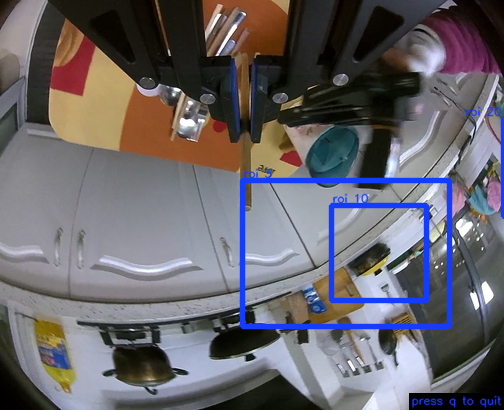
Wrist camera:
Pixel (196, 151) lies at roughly 0.368 meters from the camera.
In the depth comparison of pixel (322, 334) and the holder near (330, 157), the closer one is the holder near (330, 157).
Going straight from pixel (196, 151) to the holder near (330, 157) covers 0.270 meters.
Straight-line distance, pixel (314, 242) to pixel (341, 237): 0.146 meters.
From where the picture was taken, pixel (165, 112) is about 0.285 meters away.
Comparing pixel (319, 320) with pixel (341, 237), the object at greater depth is pixel (319, 320).
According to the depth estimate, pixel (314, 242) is 0.825 meters from the camera.
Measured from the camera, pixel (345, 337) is 0.805 meters away.
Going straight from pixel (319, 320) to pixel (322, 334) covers 0.133 meters.
